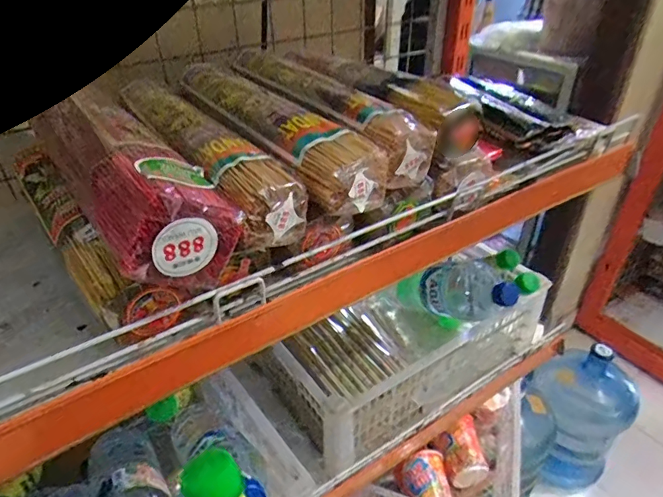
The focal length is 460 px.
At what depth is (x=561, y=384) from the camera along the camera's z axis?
53.22 inches

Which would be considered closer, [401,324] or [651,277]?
[401,324]

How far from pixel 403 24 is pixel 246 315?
2.127ft

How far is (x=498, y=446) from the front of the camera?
991mm

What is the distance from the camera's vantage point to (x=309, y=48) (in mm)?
661

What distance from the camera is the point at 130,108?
450 mm

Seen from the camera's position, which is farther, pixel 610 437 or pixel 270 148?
pixel 610 437

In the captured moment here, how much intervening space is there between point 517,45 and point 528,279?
4.099 feet

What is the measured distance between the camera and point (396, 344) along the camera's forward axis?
0.75 meters

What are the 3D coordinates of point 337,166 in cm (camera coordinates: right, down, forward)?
(0.4, -5.8, 32.6)

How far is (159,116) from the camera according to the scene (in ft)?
1.38

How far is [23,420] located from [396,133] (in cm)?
32.2

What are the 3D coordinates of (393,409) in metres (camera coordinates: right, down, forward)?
(0.083, 0.215, 0.620)

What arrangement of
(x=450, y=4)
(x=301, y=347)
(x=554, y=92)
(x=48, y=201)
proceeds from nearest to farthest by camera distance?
(x=48, y=201)
(x=301, y=347)
(x=450, y=4)
(x=554, y=92)

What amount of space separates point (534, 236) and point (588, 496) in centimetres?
87.8

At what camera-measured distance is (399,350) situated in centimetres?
75.2

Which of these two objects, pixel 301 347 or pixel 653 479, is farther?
pixel 653 479

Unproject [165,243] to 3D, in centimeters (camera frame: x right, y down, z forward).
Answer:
(-9.7, -0.3, 27.1)

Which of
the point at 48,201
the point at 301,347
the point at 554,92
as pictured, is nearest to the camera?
the point at 48,201

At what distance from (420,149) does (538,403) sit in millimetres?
1046

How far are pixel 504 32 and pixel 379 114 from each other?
1.47 m

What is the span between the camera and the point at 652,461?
1.47 m

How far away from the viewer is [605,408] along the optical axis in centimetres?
129.8
